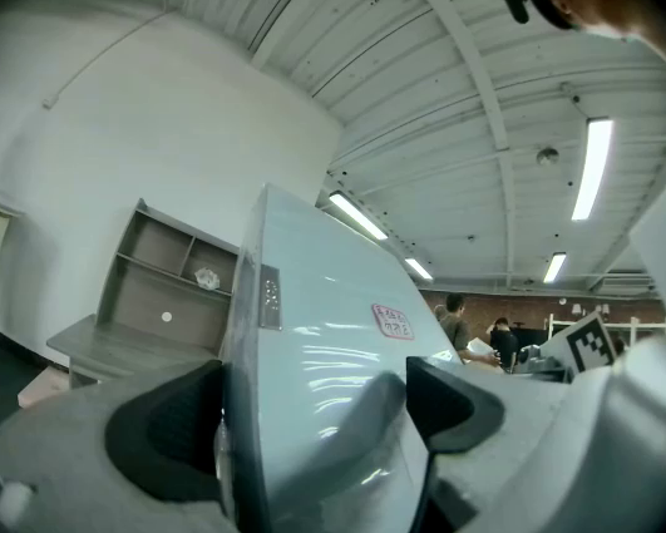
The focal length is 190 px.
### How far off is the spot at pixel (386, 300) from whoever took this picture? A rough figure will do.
About 14 centimetres.

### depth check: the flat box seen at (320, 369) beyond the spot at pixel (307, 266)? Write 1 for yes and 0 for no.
0

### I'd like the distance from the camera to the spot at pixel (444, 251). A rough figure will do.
About 365 centimetres.

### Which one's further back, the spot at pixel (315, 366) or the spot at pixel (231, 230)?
The spot at pixel (231, 230).

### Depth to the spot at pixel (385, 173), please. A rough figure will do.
About 225 centimetres.

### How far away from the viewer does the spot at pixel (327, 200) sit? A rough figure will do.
About 287 centimetres.

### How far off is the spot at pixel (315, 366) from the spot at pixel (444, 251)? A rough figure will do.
About 428 centimetres.

